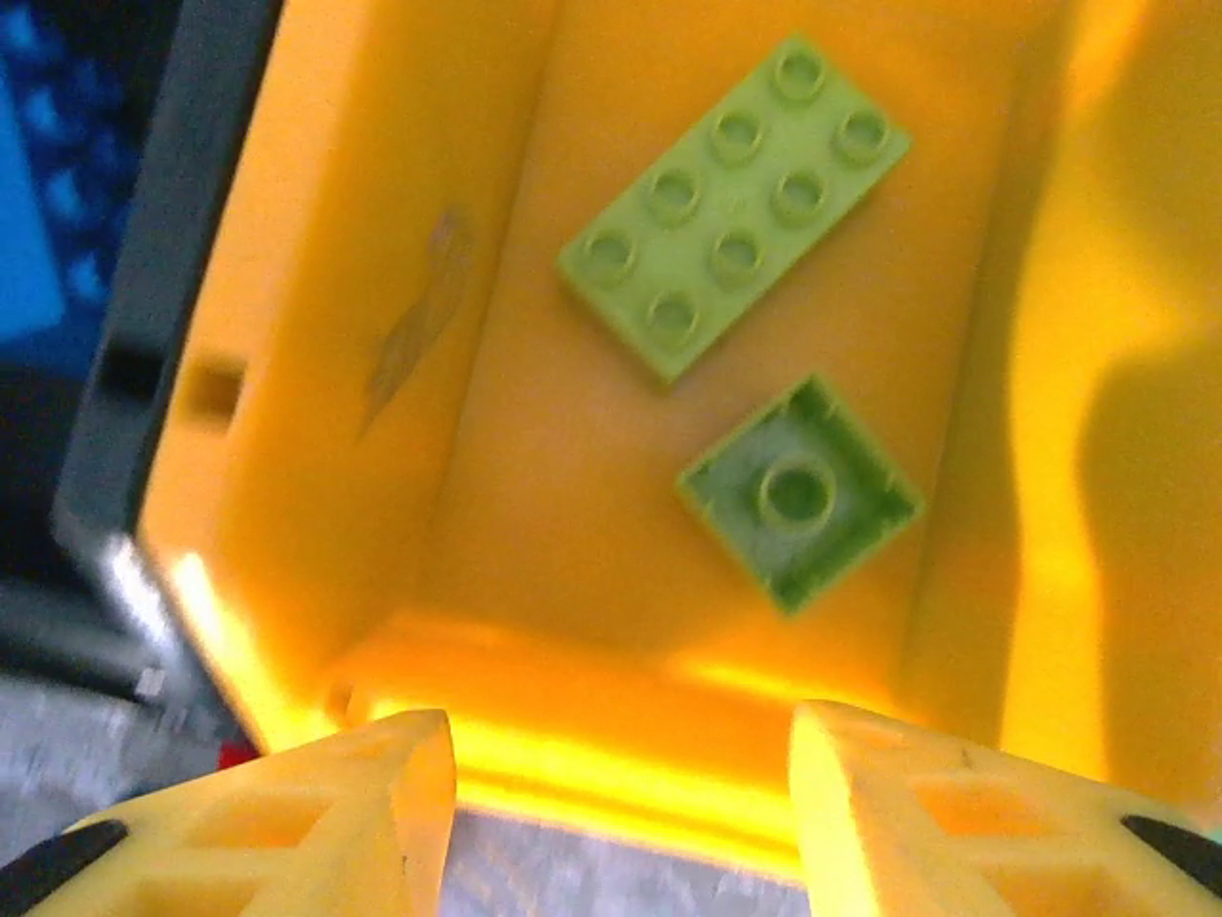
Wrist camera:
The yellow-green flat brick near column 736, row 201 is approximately 3.1 cm in width.
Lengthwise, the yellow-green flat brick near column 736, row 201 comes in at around 6.4 cm.
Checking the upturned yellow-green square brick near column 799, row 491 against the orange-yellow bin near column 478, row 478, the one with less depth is the upturned yellow-green square brick.
